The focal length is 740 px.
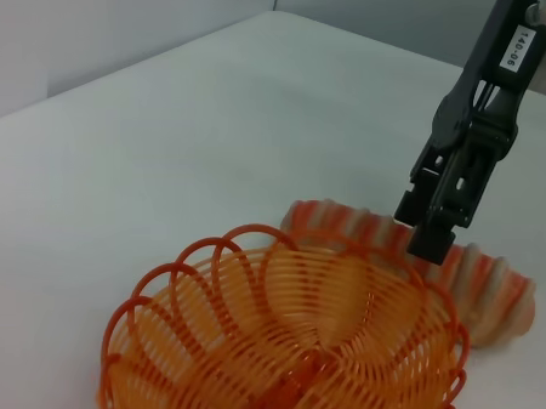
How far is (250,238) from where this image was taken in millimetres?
417

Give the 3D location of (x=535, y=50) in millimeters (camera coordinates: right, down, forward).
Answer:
(114, -67, 329)

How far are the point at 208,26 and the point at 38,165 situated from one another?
0.991 feet

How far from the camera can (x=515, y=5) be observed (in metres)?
0.33

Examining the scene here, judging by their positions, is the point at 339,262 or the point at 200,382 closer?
the point at 200,382

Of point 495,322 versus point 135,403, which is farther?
point 495,322

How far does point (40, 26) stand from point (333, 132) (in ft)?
0.75

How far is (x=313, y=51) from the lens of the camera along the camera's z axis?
73.3 centimetres

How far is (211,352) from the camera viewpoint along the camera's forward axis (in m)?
0.32

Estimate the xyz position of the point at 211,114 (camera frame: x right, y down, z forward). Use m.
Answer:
(-0.047, -0.069, 0.565)

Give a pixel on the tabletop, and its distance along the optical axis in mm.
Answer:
(44,193), 429 mm

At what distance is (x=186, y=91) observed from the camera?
59.2cm

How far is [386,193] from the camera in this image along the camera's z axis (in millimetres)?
508

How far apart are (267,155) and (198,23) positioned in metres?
0.22

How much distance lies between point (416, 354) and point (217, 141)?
0.25 m

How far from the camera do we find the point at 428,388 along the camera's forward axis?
11.91 inches

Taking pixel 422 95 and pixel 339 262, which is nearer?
pixel 339 262

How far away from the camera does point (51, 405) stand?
299 mm
